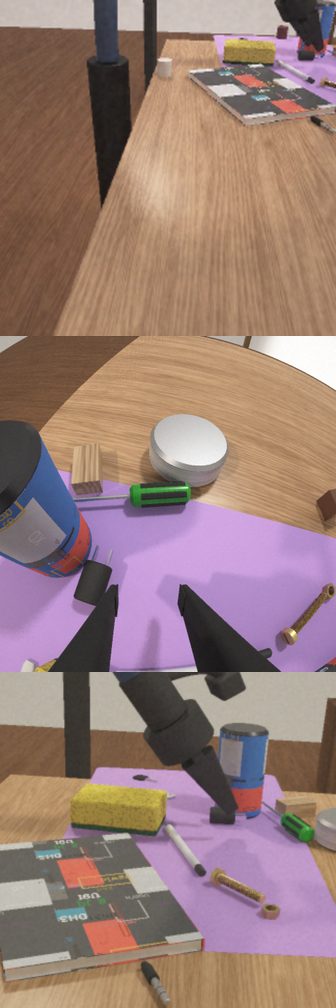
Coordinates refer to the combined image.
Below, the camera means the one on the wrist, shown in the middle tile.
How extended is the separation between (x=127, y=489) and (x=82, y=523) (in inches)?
2.90

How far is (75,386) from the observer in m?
1.77

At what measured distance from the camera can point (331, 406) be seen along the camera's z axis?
41.2 cm

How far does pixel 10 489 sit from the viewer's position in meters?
0.06

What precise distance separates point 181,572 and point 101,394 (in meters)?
0.28

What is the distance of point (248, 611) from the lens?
16.3 centimetres

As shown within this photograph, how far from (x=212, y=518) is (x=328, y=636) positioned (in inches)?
7.97

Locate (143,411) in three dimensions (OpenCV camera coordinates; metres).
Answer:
(-0.031, -0.131, 0.272)

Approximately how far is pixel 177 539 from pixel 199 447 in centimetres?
9.2

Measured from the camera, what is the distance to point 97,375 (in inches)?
12.57

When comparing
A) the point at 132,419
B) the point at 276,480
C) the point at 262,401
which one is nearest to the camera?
the point at 276,480

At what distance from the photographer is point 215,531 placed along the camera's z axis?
19.7 cm

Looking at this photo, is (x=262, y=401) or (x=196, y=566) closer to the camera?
(x=196, y=566)

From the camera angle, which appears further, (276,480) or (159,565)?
(276,480)

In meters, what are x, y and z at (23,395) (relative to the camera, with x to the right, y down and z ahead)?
(-1.557, -1.228, 1.673)

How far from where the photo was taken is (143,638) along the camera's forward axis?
5.65 inches

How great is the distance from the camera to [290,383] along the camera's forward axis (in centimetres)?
41.8

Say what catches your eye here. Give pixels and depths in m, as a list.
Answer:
- block (87, 470): 0.187 m
- nut (330, 591): 0.175 m
- screwdriver (151, 495): 0.183 m
- can (14, 500): 0.063 m
- charger (93, 580): 0.142 m
- bolt (291, 633): 0.140 m
